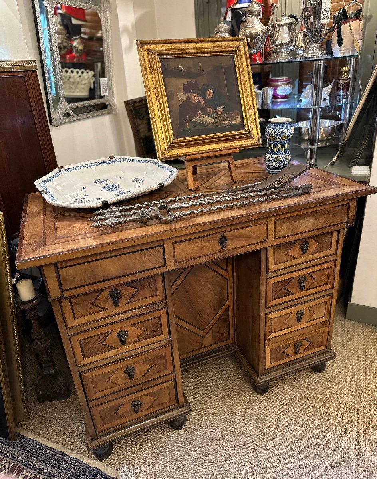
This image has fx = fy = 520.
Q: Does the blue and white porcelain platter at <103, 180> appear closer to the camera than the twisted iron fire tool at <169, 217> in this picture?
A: no
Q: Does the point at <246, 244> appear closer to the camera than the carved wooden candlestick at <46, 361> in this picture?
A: yes
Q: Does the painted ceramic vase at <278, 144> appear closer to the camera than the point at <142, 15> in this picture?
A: yes
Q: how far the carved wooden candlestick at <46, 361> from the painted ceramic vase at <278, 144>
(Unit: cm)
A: It comes to 119 centimetres.
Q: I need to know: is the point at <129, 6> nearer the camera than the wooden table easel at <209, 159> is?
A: no
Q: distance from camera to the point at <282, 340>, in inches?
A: It's about 78 inches away.
